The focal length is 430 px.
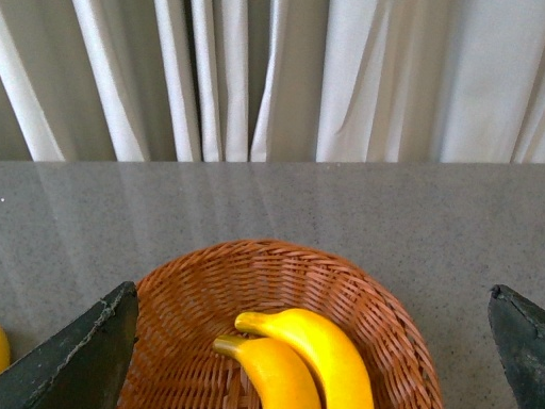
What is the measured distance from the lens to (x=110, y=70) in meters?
0.56

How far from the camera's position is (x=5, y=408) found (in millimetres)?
62

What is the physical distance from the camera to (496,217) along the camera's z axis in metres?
0.51

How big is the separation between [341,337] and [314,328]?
0.02 metres

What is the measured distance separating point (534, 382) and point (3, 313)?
44.9 centimetres

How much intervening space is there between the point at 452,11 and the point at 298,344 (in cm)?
45.1

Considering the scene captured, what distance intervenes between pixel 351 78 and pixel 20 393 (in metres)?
0.53

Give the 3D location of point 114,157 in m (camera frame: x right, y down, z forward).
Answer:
(-0.255, -0.077, 0.686)

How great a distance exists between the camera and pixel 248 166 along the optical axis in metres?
0.63

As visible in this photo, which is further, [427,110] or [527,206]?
[427,110]

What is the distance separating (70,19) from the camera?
0.56m

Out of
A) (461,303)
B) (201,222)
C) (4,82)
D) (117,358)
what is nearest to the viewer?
(117,358)

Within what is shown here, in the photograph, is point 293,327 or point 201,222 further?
point 201,222

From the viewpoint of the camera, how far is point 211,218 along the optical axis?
52.4 centimetres

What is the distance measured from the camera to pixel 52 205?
0.56 meters

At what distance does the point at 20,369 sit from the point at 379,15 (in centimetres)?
51.7

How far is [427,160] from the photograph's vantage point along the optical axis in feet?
2.12

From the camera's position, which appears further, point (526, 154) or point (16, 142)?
point (16, 142)

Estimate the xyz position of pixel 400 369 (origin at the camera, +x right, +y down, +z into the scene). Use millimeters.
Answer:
(88, 113, 289)

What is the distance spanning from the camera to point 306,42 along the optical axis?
544mm

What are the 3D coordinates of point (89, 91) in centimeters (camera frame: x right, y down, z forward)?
(-26.8, -16.7, 62.3)

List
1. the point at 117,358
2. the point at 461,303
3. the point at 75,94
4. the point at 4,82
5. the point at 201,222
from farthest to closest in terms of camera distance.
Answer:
the point at 75,94, the point at 4,82, the point at 201,222, the point at 461,303, the point at 117,358

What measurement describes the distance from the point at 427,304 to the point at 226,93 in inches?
14.56
